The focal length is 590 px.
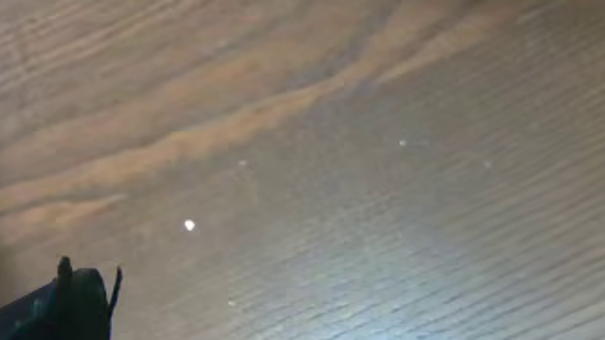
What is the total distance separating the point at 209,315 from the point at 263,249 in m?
0.043

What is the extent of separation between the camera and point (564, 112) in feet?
0.847

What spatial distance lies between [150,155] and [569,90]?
0.695 feet

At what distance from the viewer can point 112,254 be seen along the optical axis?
1.059 ft

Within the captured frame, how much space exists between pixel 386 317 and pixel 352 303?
18 mm

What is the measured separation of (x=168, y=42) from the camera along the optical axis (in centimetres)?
31.3

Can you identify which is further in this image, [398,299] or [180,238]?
[180,238]

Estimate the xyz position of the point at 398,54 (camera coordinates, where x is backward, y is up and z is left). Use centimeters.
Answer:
(-27.9, 5.6, -4.7)

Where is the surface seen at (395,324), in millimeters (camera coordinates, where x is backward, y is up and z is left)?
(-283, -73, -45)

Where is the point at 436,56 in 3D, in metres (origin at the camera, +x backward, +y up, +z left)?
(-0.274, 0.055, -0.065)

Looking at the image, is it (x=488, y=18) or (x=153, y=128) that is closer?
(x=488, y=18)

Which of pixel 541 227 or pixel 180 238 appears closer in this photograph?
pixel 541 227

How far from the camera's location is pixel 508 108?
0.871 feet

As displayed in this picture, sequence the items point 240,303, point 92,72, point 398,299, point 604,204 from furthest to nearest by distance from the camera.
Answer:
point 92,72
point 240,303
point 398,299
point 604,204

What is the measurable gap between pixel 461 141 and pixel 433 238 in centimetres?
4.8

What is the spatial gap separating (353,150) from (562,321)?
0.126 metres

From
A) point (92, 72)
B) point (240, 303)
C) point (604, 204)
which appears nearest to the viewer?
point (604, 204)

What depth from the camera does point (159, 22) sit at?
1.030 ft

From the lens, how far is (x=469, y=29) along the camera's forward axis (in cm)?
27.0

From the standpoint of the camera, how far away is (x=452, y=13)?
271 mm

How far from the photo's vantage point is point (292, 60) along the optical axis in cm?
29.4

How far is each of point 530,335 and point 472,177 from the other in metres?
0.077

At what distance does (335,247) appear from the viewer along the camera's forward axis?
0.290 meters
